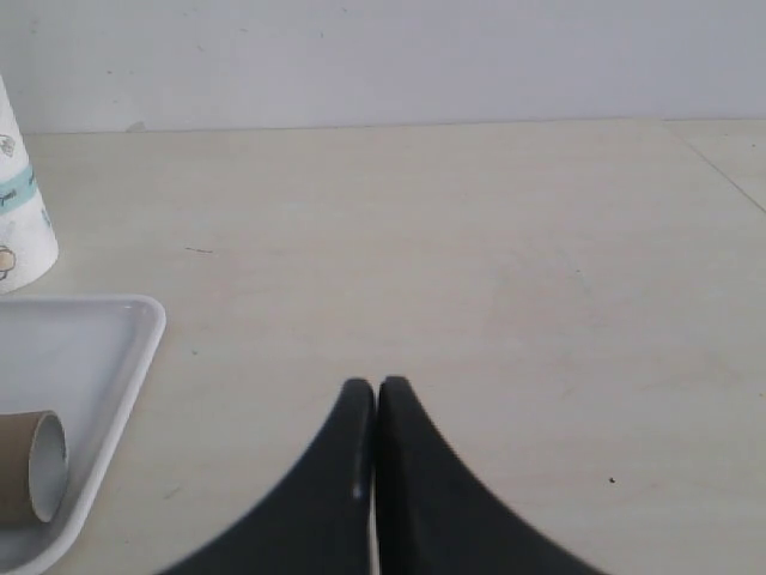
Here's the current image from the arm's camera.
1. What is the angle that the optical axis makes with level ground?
38°
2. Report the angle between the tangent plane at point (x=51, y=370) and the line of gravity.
90°
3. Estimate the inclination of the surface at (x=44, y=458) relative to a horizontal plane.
73°
